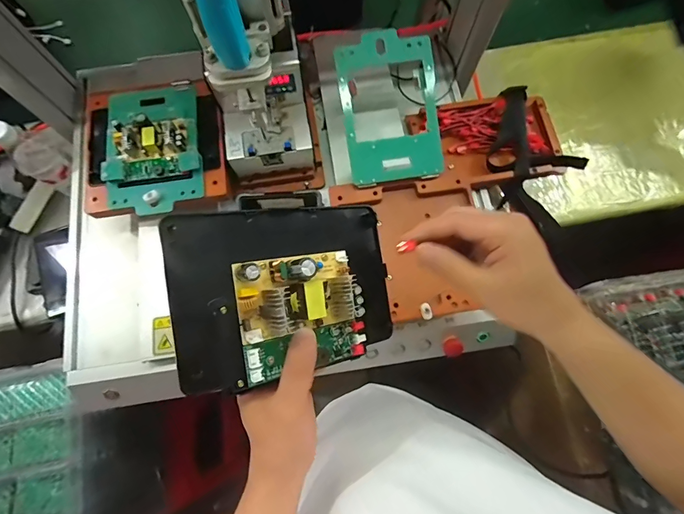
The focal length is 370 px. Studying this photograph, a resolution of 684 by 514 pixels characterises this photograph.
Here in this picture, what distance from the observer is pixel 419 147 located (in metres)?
0.507

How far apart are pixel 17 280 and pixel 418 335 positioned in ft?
2.356

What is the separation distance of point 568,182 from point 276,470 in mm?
763

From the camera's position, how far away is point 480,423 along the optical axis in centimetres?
93.3

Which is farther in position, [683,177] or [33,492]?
[683,177]

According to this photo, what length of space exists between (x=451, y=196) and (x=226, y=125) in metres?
0.337

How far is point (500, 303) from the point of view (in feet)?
0.933

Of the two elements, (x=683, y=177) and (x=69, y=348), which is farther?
(x=683, y=177)

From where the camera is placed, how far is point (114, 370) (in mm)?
522

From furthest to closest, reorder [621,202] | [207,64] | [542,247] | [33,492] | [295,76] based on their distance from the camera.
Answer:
1. [621,202]
2. [33,492]
3. [295,76]
4. [207,64]
5. [542,247]

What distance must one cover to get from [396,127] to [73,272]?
1.783 ft

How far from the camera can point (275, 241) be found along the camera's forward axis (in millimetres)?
298

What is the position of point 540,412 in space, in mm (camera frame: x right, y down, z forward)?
(418, 327, 773)

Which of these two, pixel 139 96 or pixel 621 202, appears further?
pixel 621 202

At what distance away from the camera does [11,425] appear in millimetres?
624

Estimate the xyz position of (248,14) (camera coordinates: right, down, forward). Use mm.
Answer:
(-91, -236, 358)

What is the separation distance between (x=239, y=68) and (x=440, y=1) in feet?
1.524

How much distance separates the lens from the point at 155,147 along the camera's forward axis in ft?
1.704

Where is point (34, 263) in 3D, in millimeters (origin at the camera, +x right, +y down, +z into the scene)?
(-574, 12, 686)

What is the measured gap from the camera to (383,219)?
0.525 meters

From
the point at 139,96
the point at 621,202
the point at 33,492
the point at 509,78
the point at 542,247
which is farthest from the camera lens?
the point at 509,78

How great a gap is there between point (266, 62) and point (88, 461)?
69.9cm

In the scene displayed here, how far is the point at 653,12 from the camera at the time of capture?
2.440ft
